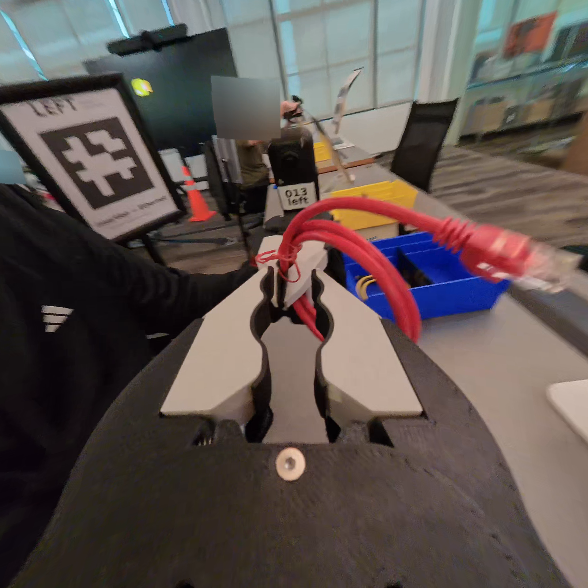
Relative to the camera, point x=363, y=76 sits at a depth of 4.16 metres.
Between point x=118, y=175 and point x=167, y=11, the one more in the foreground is point x=118, y=175.
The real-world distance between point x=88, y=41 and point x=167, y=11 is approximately 1.29 metres.
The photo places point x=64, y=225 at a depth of 0.33 metres.
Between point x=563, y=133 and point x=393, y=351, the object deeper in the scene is point x=563, y=133.
